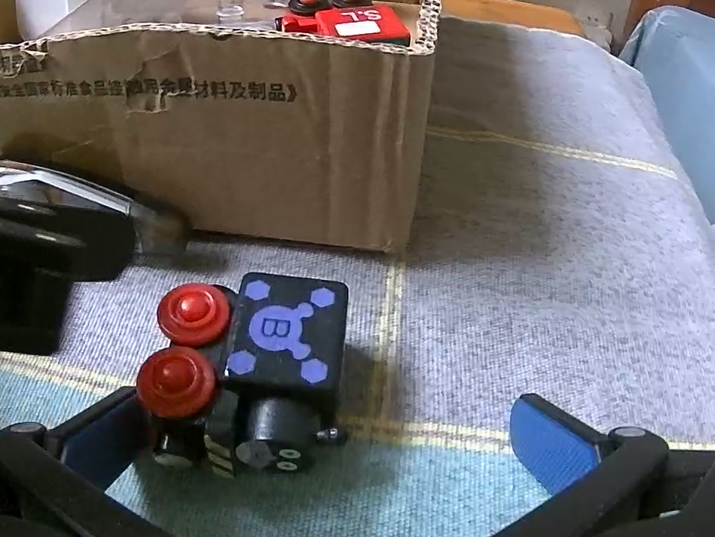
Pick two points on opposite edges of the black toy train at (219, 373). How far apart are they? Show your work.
True span: about 4.7 cm
Edges: (139, 372), (341, 376)
Span in the image = sqrt((341 - 139)^2 + (376 - 372)^2) = 202 px
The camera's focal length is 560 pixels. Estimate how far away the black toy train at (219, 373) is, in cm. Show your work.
Depth = focal length * true span / span in the image = 560 * 4.7 / 202 = 13.0 cm
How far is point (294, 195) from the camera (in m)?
0.175
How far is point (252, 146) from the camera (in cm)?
16.3
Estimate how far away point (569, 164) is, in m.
0.240
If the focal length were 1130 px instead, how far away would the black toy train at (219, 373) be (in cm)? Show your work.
Depth = focal length * true span / span in the image = 1130 * 4.7 / 202 = 26.3 cm
